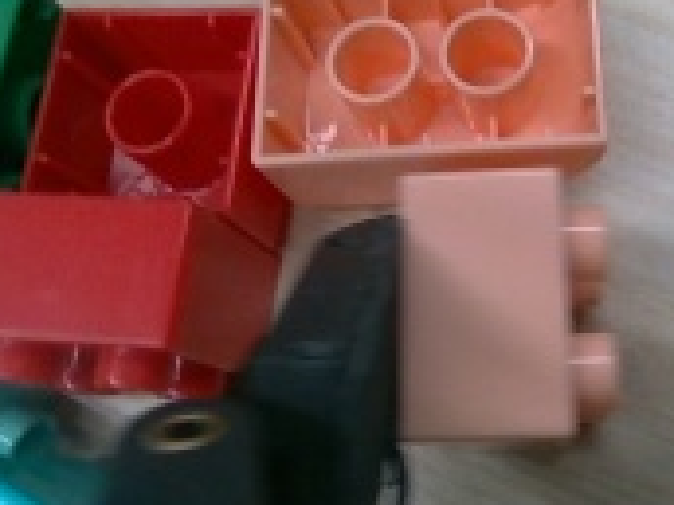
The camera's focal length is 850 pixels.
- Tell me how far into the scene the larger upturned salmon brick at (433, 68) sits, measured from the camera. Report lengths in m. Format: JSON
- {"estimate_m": 0.124}
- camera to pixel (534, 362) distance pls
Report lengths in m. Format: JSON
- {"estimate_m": 0.085}
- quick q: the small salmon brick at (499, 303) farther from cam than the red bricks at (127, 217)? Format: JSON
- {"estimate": false}
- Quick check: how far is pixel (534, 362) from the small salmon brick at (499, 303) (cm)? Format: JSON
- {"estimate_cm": 0.7}
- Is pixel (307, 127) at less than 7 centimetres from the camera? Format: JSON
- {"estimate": false}
